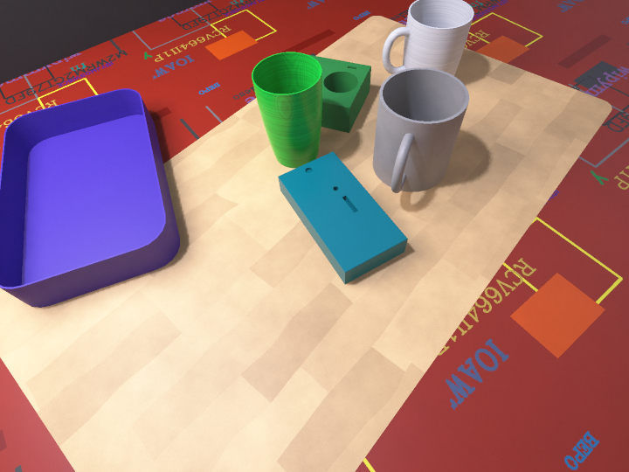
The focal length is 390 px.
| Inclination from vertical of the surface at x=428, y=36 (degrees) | 0° |
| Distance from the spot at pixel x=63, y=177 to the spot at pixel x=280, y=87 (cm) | 29 centimetres |
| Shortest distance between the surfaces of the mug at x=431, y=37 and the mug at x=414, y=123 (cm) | 9 centimetres |
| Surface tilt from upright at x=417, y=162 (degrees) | 0° |
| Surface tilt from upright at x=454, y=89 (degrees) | 0° |
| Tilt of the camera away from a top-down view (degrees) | 33° |
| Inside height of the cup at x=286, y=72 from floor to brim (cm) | 11 centimetres |
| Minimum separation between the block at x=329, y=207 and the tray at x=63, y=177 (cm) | 12 centimetres |
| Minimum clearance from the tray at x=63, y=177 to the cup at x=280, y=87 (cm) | 13 centimetres |
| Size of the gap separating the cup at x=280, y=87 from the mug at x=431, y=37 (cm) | 13 centimetres |
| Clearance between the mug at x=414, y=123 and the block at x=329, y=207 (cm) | 2 centimetres |
